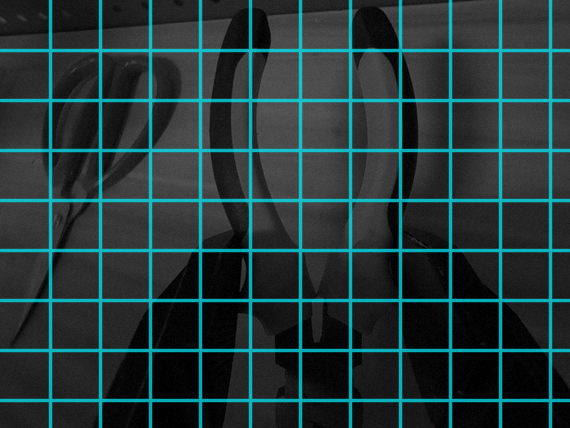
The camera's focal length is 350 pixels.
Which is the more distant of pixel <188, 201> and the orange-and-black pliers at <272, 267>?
pixel <188, 201>

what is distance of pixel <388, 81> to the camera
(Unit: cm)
8.8 cm

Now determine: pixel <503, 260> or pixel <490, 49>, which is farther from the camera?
pixel <490, 49>

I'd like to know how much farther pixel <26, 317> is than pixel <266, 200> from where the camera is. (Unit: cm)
8.9 cm

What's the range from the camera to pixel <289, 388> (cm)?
8.4 cm

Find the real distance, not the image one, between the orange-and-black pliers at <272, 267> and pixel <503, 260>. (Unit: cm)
7.9 cm

